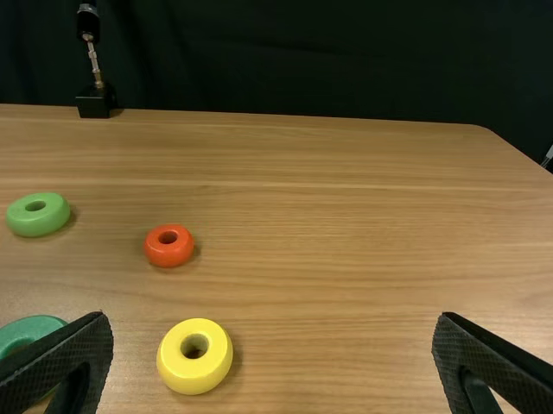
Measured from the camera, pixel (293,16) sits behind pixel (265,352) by 37.8 cm.
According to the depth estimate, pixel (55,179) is 39.4 cm from the camera.
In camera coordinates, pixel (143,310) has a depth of 25.9 cm.
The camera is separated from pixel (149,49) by 65.3 cm.
